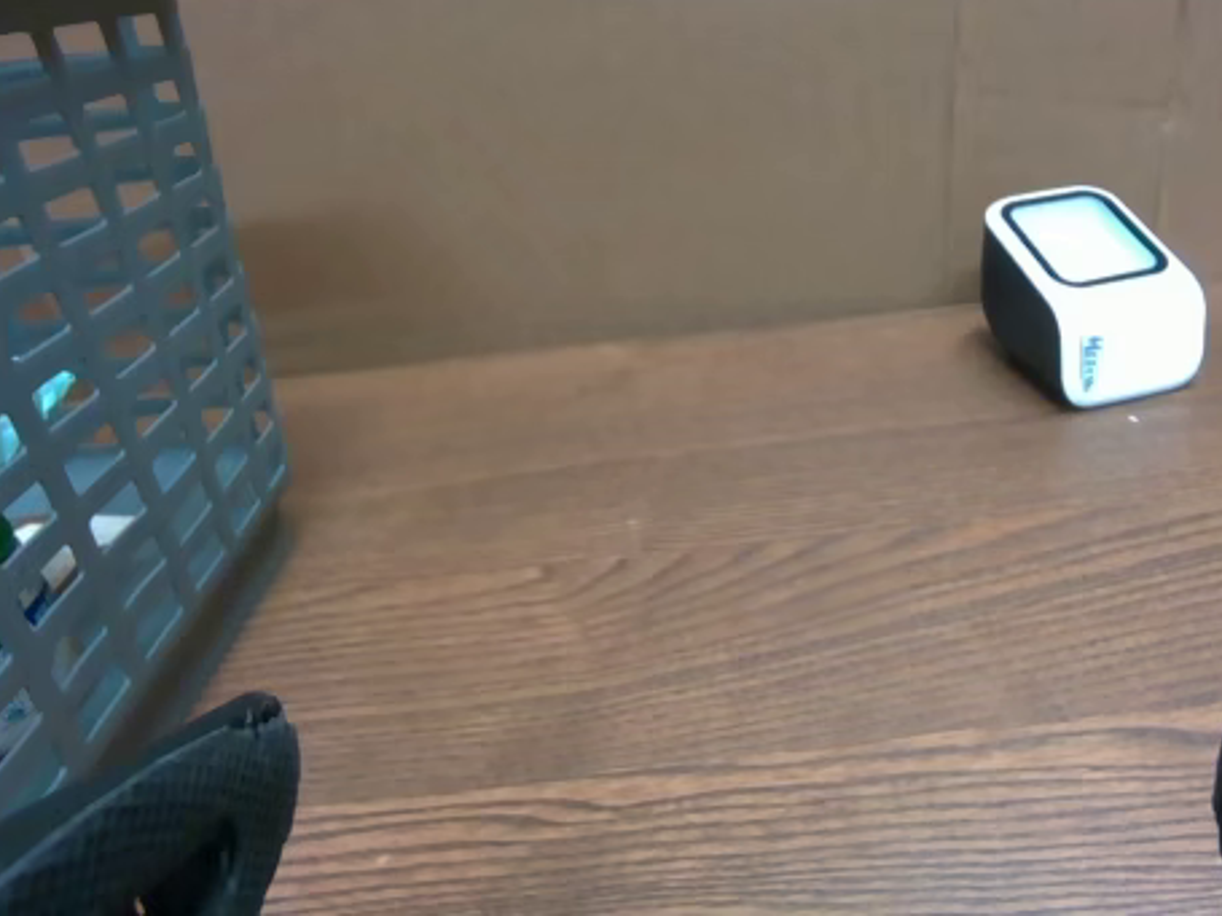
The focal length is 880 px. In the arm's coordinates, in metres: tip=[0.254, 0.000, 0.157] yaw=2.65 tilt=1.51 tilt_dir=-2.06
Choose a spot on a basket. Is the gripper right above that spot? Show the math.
Basket: pixel (79, 431)
Where the gripper would land: below the picture
Error right in the picture ≈ -0.209 m
Error up in the picture ≈ 0.168 m
Picture right, in the arm's axes = (cos(yaw), sin(yaw)) = (cos(2.65), sin(2.65)) = (-0.882, 0.472)
Picture up, in the arm's axes = (-sin(yaw), cos(yaw)) = (-0.472, -0.882)
Move = error right × picture right + error up × picture up = -0.209 × (-0.882, 0.472) + 0.168 × (-0.472, -0.882) = (0.105, -0.247) m
New position = tip + move = (0.254, 0.000) + (0.105, -0.247) = (0.359, -0.247) m
Distance to move = √(0.105² + (-0.247)²) = 0.268 m
Lined up (within 0.02 m)? 0.268 ≥ 0.02, so no
